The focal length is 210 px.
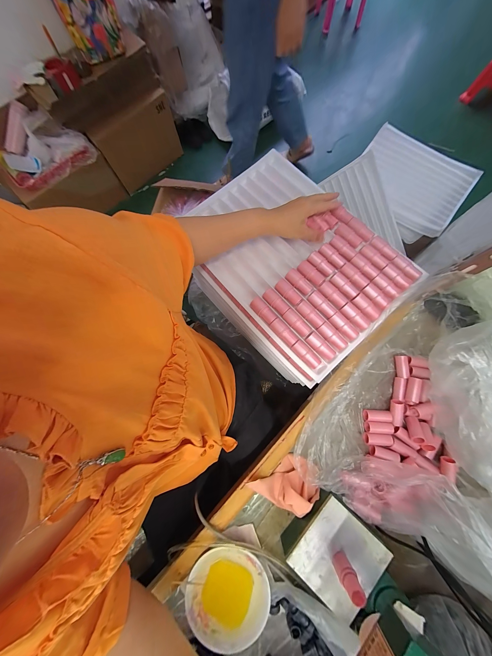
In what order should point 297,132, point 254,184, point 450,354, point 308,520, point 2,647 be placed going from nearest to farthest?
1. point 2,647
2. point 450,354
3. point 308,520
4. point 254,184
5. point 297,132

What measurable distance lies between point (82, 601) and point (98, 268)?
0.930 feet

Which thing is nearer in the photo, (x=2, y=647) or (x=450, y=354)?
(x=2, y=647)

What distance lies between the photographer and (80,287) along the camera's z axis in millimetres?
138

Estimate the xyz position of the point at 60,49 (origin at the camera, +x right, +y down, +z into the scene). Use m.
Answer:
(-0.806, -1.208, 0.918)

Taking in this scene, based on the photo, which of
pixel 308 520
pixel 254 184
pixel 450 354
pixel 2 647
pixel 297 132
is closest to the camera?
pixel 2 647

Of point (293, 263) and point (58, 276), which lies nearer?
point (58, 276)

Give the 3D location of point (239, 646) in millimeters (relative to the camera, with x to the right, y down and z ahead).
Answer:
(-11, 494, 329)

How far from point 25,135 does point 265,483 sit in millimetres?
1703

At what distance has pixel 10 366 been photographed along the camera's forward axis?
117 mm

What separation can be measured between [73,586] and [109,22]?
1.68 m

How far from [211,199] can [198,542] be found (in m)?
0.67

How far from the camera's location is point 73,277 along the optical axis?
13.3 cm

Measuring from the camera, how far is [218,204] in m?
0.50

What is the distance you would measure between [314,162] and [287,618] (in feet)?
7.06

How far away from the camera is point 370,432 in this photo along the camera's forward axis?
40.5 centimetres

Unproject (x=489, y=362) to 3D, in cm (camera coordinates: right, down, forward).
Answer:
(33.5, 4.8, 29.1)

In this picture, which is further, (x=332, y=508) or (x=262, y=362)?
(x=262, y=362)

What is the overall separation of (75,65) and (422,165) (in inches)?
61.58

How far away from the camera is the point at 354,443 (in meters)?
0.41

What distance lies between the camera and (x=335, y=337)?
15.30 inches

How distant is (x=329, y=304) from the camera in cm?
39.9

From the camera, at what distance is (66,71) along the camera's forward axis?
0.89m
